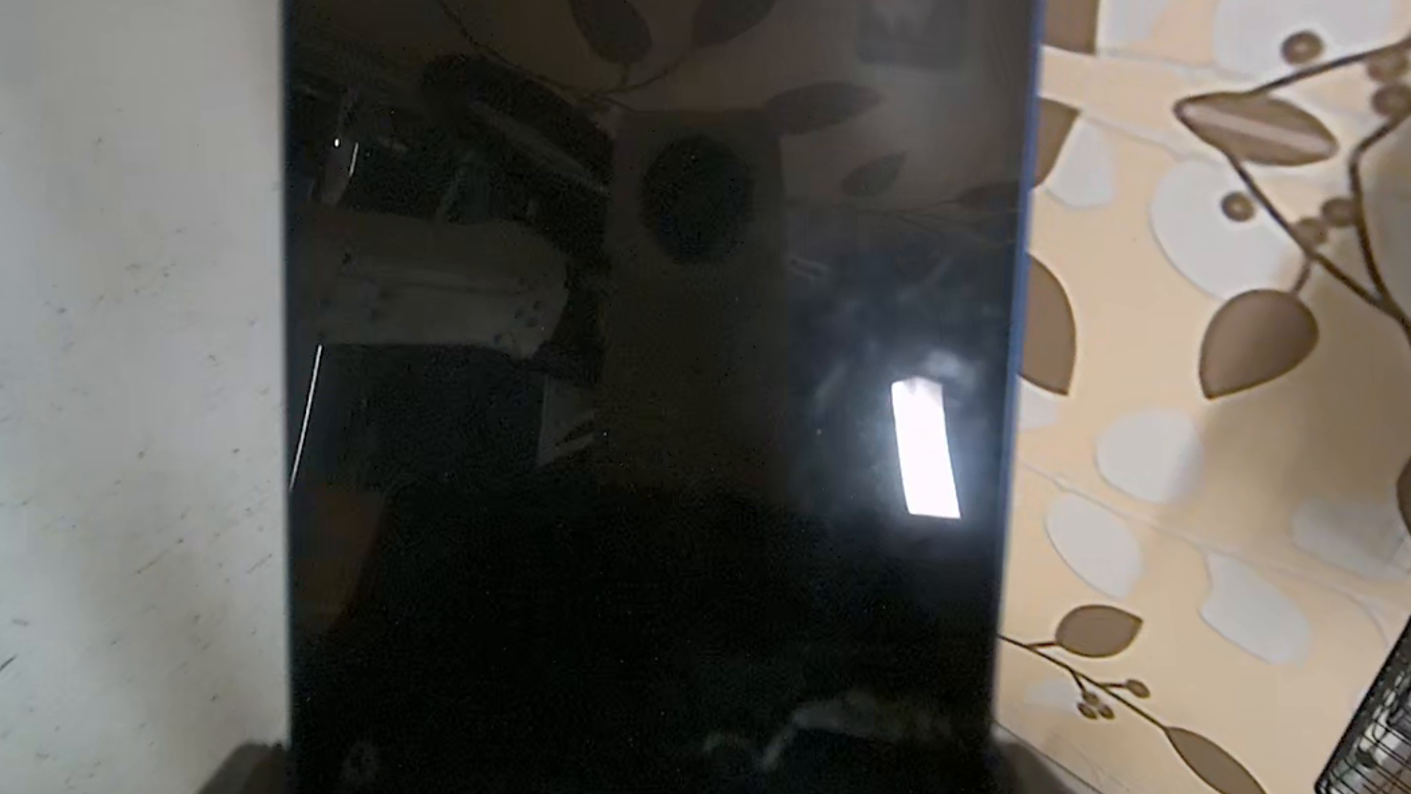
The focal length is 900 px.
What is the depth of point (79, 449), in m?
0.21
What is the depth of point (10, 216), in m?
0.19
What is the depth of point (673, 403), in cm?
8.5
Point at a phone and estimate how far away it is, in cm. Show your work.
Pixel: (669, 57)
Edge pixels: (286, 458), (1006, 458)
Apparent size = 1006 − 286 = 720 px
Physical size ≈ 6.9 cm
Depth = focal length × physical size / apparent size = 900 × 6.9 / 720 = 8.6 cm
